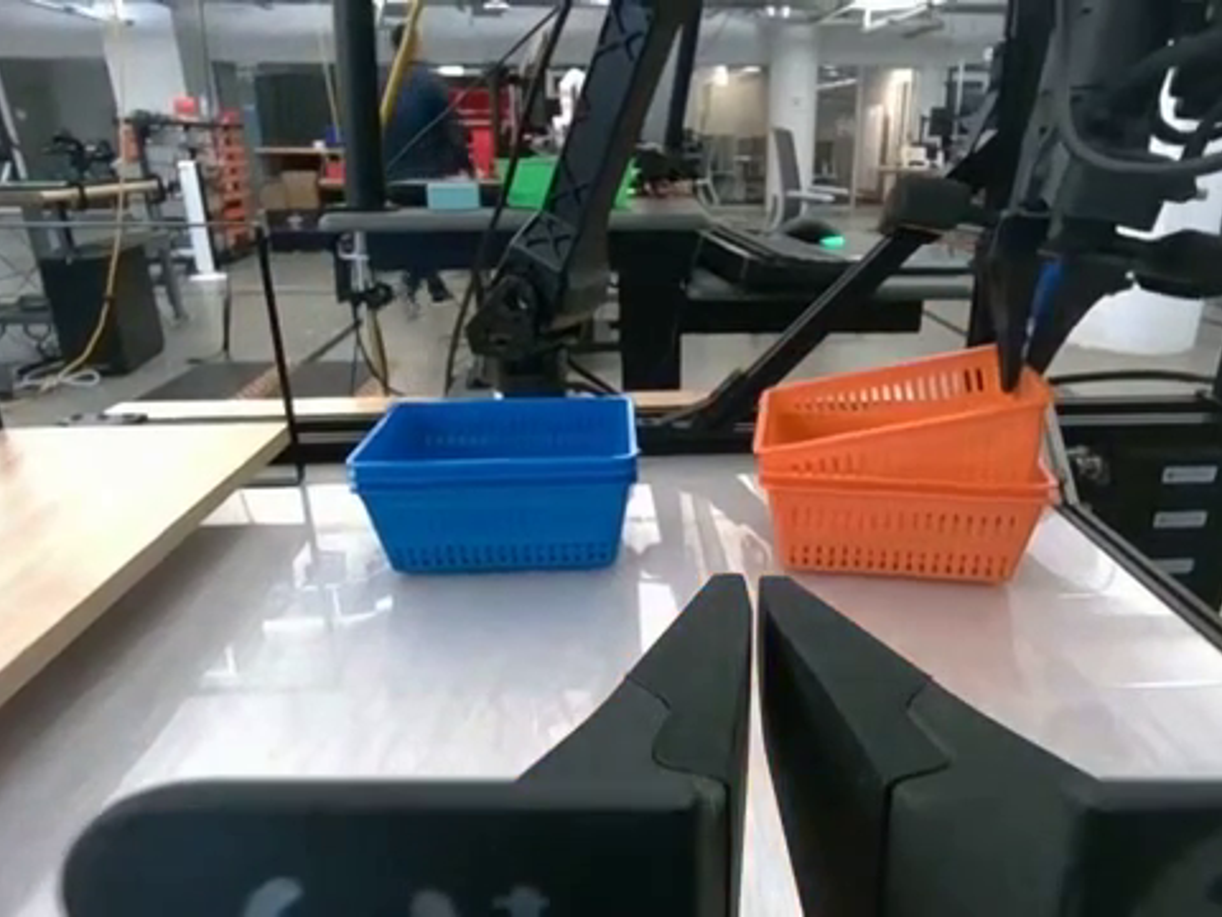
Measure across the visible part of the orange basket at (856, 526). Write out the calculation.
Actual size ≈ 13.8 cm
Edges: (774, 534), (1036, 524)
Size in the image = √((1036 - 774)² + (534 - 524)²) = 262 px
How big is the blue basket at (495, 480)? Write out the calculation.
Actual size ≈ 14.3 cm
Edges: (355, 488), (632, 482)
Size in the image = √((632 - 355)² + (488 - 482)²) = 277 px
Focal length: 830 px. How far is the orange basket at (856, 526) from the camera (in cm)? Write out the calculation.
Distance from the camera = focal length × actual size / size in the image = 830 × 13.8 / 262 = 43.7 cm
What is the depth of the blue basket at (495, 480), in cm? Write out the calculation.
Distance from the camera = focal length × actual size / size in the image = 830 × 14.3 / 277 = 42.8 cm
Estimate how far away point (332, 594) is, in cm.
43.6
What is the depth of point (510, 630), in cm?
40.9
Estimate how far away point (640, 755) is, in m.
0.061
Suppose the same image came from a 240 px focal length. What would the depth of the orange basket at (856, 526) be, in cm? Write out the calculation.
Distance from the camera = focal length × actual size / size in the image = 240 × 13.8 / 262 = 12.6 cm
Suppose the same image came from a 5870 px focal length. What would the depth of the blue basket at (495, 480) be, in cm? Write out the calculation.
Distance from the camera = focal length × actual size / size in the image = 5870 × 14.3 / 277 = 303.0 cm
